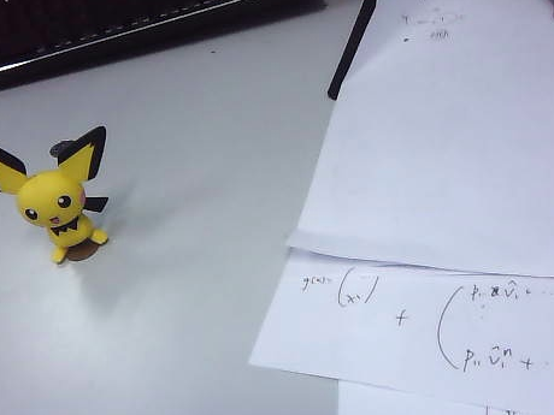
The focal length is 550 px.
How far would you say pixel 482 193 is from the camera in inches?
10.75

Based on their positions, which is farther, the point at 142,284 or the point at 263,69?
the point at 263,69

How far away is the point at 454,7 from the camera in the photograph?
41.2 cm

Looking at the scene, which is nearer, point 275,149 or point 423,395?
point 423,395

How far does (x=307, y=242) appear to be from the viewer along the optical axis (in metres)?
0.274

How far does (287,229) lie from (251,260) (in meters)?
0.026

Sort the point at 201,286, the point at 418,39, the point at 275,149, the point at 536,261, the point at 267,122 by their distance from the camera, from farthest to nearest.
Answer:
the point at 418,39, the point at 267,122, the point at 275,149, the point at 201,286, the point at 536,261

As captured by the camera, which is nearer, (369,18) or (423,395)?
(423,395)

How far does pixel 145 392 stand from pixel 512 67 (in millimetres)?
282

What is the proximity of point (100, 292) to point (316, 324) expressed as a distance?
0.117 meters

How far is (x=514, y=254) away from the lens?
0.795 ft

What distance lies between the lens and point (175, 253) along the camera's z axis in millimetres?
291

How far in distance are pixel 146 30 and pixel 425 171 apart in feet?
0.921

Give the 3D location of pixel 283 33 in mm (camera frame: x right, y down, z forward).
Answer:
(5, -140, 450)

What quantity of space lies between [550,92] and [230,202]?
19.2 cm

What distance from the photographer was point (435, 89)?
34.5 cm

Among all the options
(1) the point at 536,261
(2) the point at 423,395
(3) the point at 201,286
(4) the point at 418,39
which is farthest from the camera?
(4) the point at 418,39

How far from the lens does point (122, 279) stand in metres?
0.285

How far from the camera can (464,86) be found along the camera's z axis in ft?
1.117

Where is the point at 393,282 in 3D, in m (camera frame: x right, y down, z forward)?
(0.052, 0.034, 0.246)

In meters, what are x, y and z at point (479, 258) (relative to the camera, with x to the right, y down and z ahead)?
(0.090, 0.023, 0.245)

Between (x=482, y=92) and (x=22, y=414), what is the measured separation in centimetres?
29.9

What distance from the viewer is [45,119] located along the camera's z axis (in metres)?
0.434
